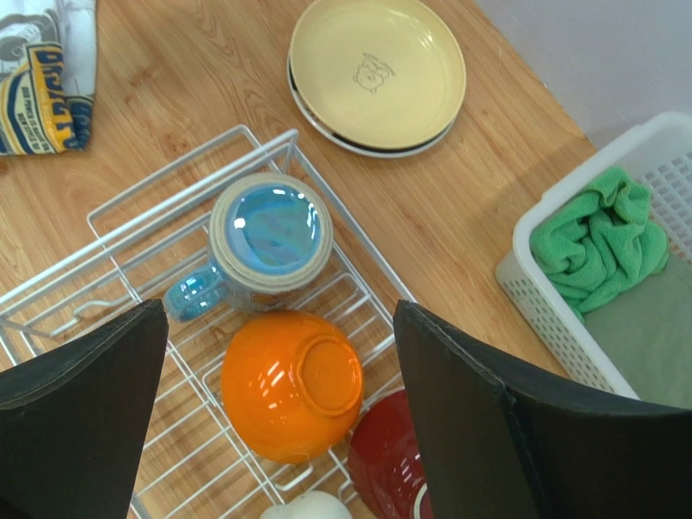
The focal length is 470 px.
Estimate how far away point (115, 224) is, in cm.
45.3
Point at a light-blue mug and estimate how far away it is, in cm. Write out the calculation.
Location: (270, 225)
Opposite edges: (208, 234), (304, 286)
Size in the image = √((304 − 208)² + (286 − 234)²) = 109 px
Actual size ≈ 7.1 cm
Depth = focal length × actual size ÷ size in the image = 470 × 7.1 ÷ 109 = 30.6 cm
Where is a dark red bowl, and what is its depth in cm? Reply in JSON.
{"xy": [386, 466], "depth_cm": 32.2}
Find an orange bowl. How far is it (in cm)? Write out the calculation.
Location: (293, 388)
Opposite edges: (292, 311), (292, 462)
Size in the image = 462 − 311 = 151 px
Actual size ≈ 10.8 cm
Depth = focal length × actual size ÷ size in the image = 470 × 10.8 ÷ 151 = 33.6 cm
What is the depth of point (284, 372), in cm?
31.4
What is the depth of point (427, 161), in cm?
52.4
